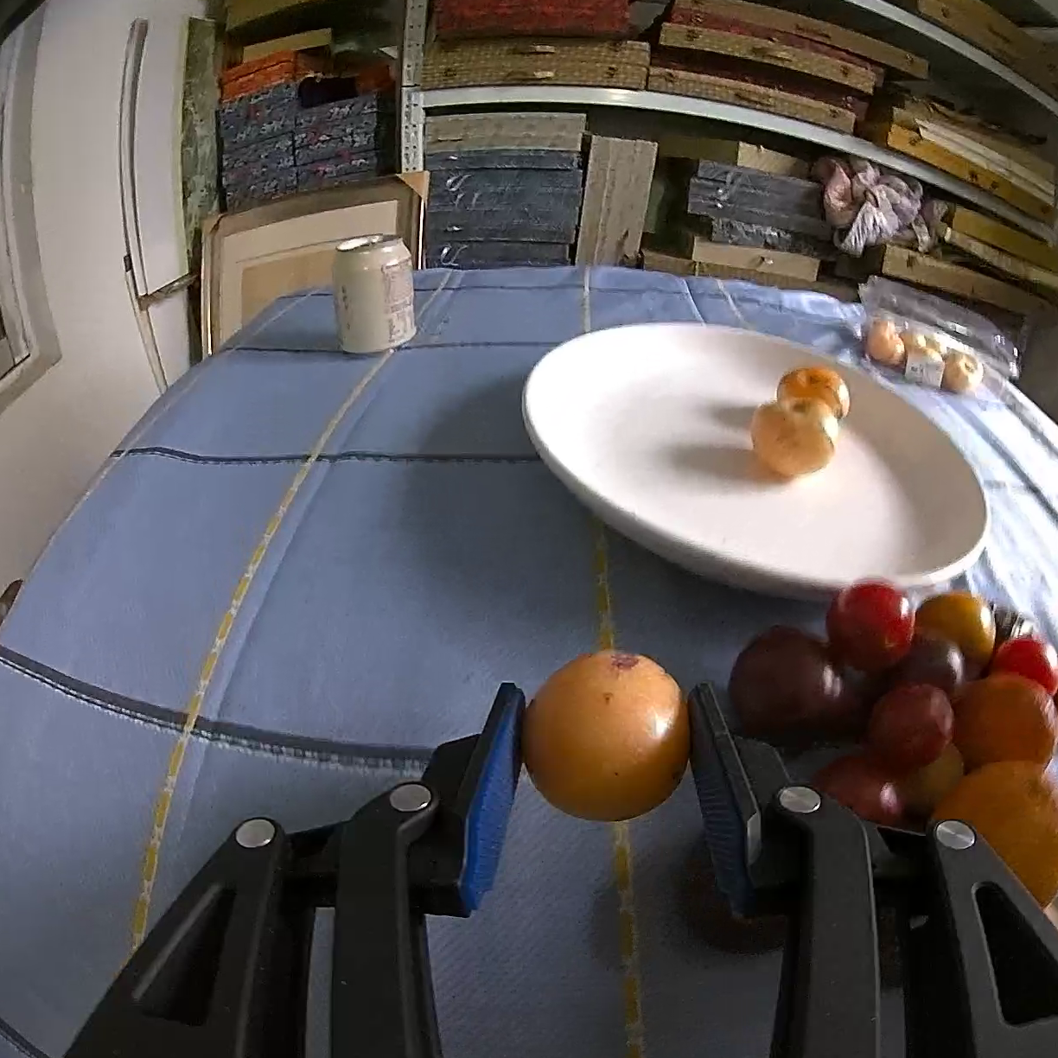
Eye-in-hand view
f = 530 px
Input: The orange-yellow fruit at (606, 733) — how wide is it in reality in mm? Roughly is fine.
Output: My estimate is 35 millimetres.
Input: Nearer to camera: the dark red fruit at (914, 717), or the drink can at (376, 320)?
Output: That's the dark red fruit.
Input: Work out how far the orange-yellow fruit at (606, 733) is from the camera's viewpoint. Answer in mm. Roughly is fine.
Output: About 103 millimetres from the camera.
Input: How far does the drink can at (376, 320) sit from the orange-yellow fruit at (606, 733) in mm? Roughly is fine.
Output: Estimated: 369 millimetres.
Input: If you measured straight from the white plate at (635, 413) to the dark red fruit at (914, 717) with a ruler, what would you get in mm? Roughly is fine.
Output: 226 millimetres or so.
